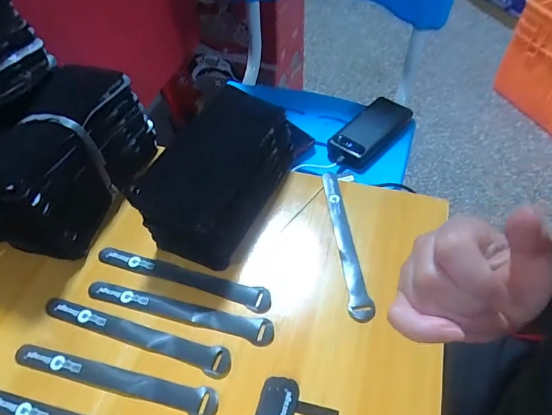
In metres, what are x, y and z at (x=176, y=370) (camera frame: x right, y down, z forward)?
(-0.094, 0.154, 0.375)

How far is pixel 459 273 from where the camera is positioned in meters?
0.189

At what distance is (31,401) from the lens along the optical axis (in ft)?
1.215

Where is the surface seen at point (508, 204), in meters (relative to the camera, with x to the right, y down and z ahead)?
(0.796, -0.011, 1.322)

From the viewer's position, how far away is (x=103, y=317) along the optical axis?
1.367ft

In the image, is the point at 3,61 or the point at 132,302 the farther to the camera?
the point at 3,61

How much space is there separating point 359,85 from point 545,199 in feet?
3.056

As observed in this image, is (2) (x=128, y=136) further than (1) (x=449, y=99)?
No

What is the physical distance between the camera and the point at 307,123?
77.7cm

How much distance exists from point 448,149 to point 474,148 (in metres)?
0.145

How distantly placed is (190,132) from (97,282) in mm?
923

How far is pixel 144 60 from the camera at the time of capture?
3.748 ft

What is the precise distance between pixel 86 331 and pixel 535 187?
1536 millimetres

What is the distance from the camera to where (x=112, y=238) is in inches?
19.00

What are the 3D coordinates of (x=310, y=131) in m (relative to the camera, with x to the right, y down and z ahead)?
(0.068, -0.147, 0.777)

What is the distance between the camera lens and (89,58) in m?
1.136

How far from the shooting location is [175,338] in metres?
0.395

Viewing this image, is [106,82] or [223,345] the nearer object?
[223,345]

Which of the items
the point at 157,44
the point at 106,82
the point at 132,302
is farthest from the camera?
the point at 157,44

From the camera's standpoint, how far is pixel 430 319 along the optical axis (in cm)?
20.1

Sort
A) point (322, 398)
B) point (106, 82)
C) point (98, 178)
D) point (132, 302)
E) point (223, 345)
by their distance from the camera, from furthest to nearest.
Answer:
point (106, 82)
point (98, 178)
point (132, 302)
point (223, 345)
point (322, 398)

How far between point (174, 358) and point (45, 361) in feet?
0.415

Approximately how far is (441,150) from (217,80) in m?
0.853
